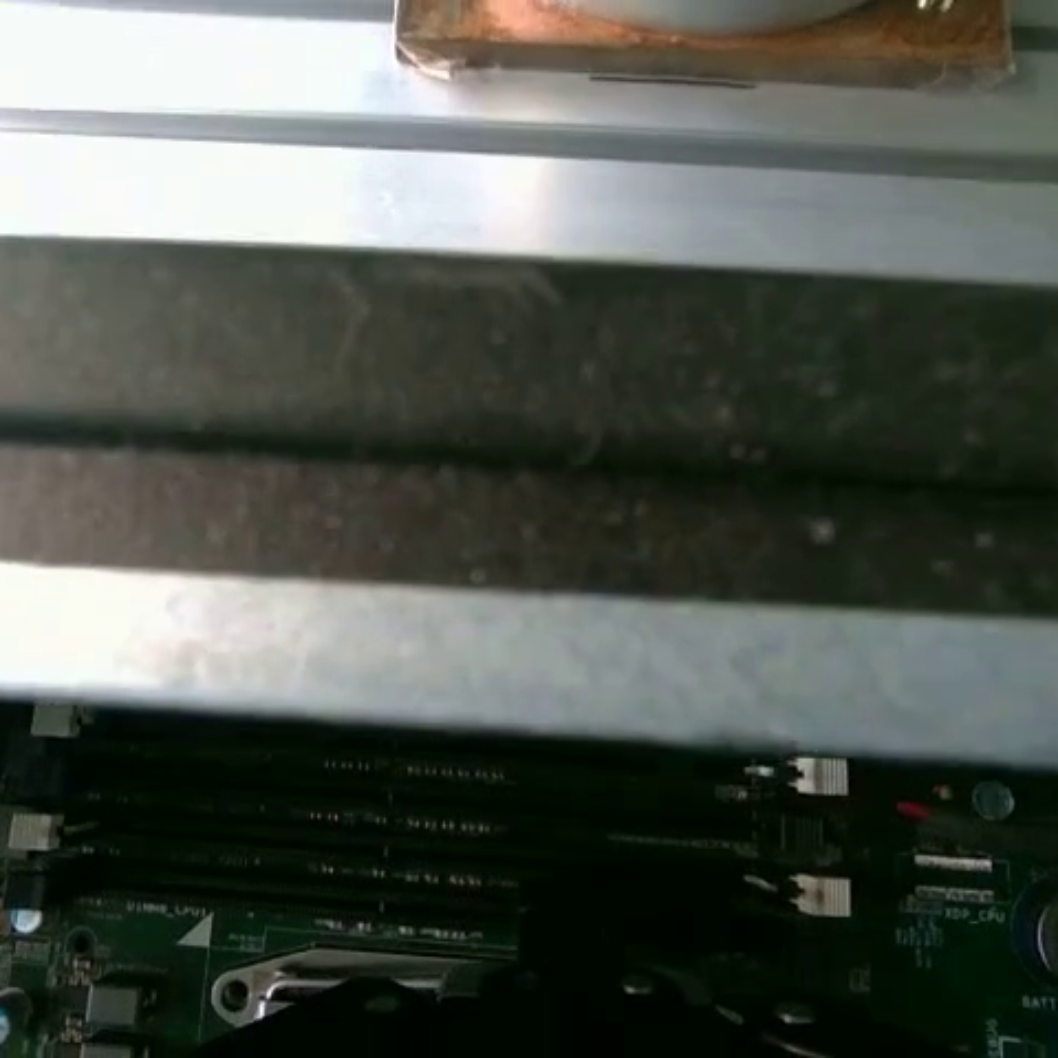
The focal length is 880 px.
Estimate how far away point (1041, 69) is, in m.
0.228
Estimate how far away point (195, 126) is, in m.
0.231
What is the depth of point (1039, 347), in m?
0.034
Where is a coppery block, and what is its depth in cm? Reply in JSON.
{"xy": [702, 42], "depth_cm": 22.3}
